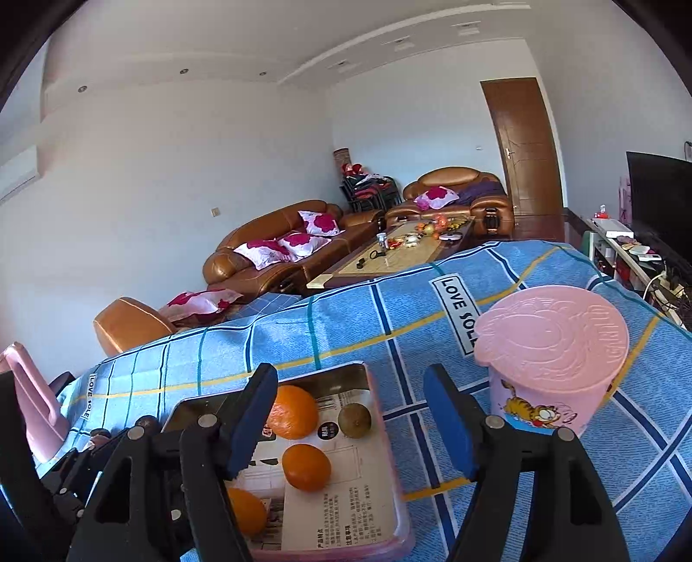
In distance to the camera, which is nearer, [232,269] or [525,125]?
[232,269]

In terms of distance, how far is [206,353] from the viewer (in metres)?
0.297

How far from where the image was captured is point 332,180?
12.905 ft

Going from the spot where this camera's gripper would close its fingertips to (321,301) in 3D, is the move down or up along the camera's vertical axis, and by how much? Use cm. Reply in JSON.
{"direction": "up", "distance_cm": 3.3}

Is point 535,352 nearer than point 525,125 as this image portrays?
Yes

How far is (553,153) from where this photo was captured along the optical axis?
8.249 feet

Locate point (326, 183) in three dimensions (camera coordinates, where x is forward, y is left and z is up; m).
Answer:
(3.834, 0.342, 1.755)

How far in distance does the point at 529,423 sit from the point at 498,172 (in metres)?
4.048

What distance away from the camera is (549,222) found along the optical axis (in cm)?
274.4

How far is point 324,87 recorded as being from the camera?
3.495m

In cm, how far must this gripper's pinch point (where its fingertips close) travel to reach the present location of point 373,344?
13.2

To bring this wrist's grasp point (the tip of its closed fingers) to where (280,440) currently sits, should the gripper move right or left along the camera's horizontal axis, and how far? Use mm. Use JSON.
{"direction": "left", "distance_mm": 62}

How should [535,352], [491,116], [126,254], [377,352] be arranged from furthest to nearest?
[491,116] → [126,254] → [377,352] → [535,352]

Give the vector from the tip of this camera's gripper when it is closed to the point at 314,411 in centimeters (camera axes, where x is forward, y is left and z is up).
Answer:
(6.5, 2.8, -5.2)

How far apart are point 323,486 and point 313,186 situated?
12.771 ft

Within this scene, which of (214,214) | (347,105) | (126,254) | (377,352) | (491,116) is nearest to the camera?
(377,352)

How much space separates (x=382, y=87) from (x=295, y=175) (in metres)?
2.048

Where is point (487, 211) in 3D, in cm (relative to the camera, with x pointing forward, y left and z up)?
(251.4, -151.4, 94.0)

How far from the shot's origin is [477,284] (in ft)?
0.868

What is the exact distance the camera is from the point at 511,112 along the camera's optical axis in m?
2.536

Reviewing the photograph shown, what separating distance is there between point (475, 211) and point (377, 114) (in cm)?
231.7

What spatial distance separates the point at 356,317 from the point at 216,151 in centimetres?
302.6

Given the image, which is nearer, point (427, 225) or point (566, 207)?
point (427, 225)

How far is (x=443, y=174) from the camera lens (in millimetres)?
3199

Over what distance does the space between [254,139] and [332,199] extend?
1.579 meters

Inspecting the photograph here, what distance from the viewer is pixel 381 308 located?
0.276 m

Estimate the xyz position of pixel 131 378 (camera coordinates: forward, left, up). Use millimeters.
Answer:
(300, 343, -127)
